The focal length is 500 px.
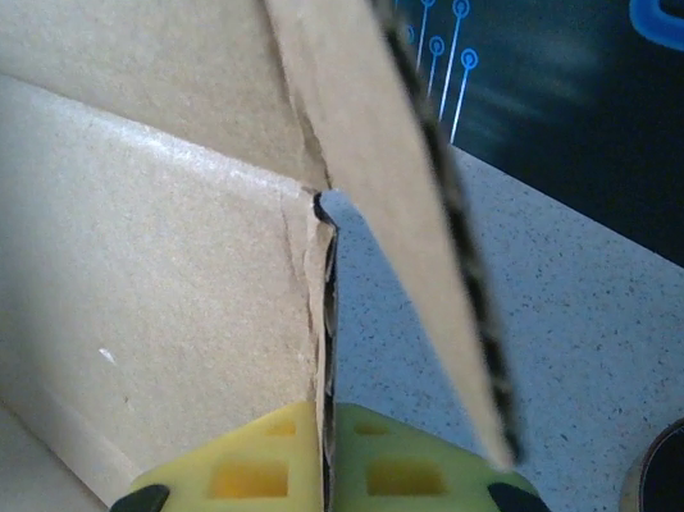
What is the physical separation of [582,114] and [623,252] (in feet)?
0.362

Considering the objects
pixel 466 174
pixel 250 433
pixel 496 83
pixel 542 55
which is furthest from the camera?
pixel 466 174

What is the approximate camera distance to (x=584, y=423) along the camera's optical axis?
0.294 m

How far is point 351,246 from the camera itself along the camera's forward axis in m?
0.392

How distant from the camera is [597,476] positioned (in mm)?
272

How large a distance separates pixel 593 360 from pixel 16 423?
0.353 metres

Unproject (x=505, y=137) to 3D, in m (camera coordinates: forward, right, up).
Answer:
(0.446, 0.144, 0.105)

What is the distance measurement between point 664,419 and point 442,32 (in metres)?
0.341

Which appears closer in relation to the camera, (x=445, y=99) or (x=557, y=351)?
(x=557, y=351)

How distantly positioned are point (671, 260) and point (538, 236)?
9.6cm

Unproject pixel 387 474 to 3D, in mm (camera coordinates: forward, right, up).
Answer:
(72, 6, -31)

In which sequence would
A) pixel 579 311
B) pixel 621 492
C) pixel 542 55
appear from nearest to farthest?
1. pixel 621 492
2. pixel 579 311
3. pixel 542 55

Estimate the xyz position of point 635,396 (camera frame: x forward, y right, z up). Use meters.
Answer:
(0.306, 0.175, -0.083)

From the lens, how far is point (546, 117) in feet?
1.338

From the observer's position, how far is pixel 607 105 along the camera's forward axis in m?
0.368

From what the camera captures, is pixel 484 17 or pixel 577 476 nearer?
pixel 577 476

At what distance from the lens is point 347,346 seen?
1.072 feet

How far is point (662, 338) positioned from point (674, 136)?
0.447 feet

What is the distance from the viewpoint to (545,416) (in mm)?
296

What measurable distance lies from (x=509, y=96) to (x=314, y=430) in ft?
1.337

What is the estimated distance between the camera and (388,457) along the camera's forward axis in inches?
2.82

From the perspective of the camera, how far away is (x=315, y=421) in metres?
0.082
